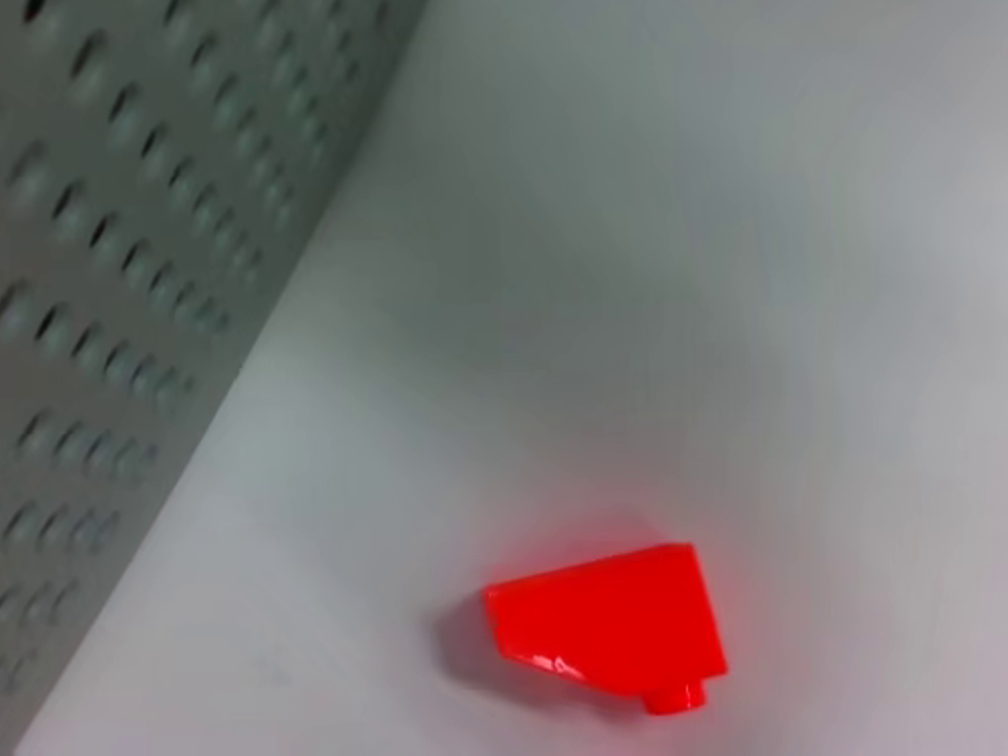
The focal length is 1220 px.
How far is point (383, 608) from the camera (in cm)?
19.6
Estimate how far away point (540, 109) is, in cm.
20.9
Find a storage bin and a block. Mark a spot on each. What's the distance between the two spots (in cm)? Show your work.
Storage bin: at (85, 175), depth ≈ 10.8 cm
Block: at (606, 620), depth ≈ 17.9 cm
Offset across the image ≈ 8.4 cm
Depth offset = 17.9 - 10.8 = 7.1 cm
Total distance = sqrt(offset across the image^2 + depth offset^2) = sqrt(8.4^2 + 7.1^2) = 11.0 cm
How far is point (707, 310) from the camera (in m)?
0.20
